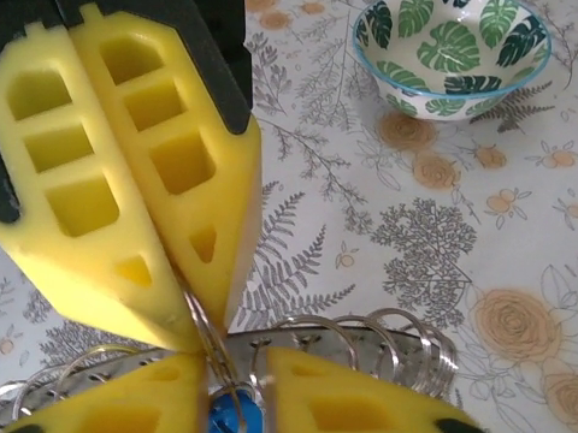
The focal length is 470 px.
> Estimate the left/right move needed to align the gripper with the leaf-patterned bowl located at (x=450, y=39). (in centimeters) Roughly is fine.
That's 17 centimeters right.
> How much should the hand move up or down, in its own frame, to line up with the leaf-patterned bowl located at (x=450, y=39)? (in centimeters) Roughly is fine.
Move the gripper 3 centimeters up.
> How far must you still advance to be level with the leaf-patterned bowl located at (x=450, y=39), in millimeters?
Looks like 298 millimeters.
